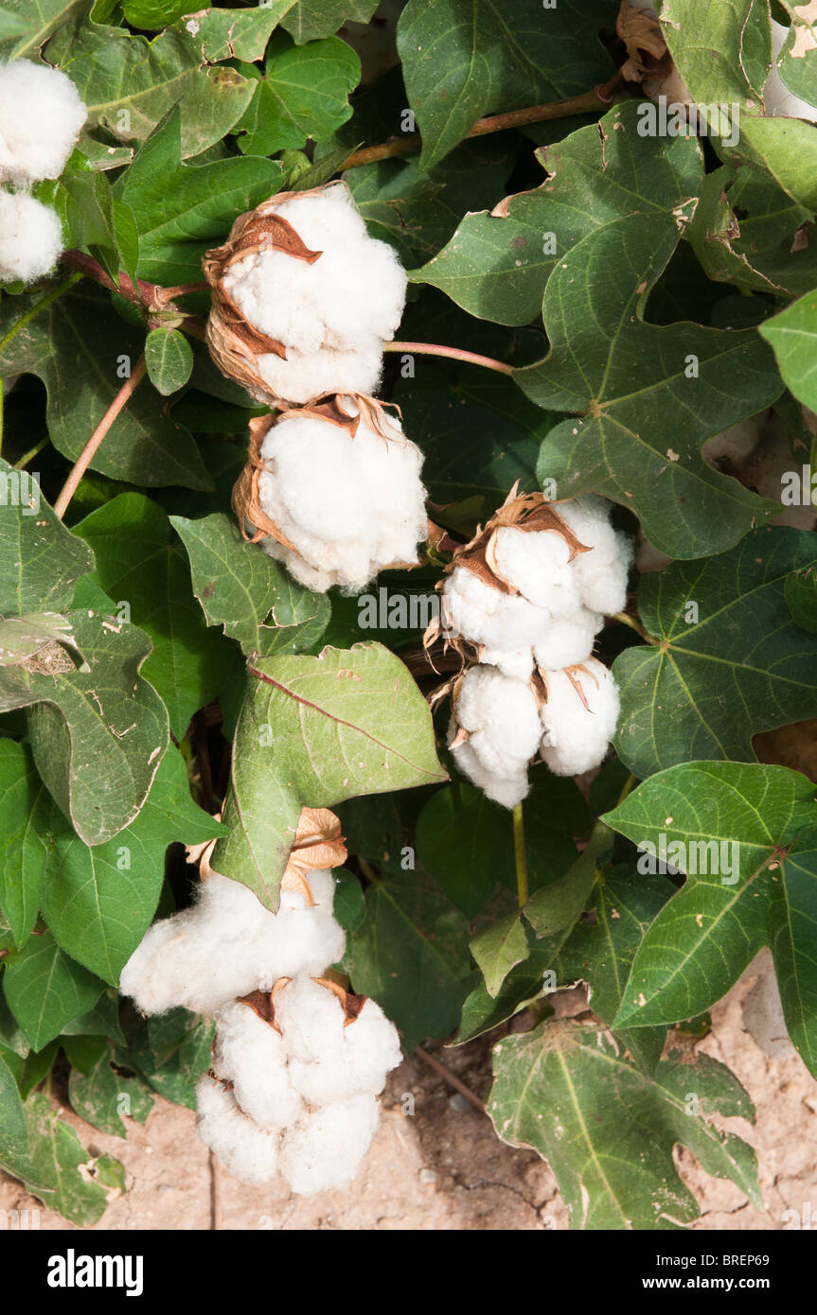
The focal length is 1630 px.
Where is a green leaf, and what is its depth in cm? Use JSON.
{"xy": [647, 392], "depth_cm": 57.4}
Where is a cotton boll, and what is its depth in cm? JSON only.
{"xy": [341, 499], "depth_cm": 54.1}
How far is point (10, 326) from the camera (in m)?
0.595
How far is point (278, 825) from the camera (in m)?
0.600
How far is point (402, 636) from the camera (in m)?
0.651
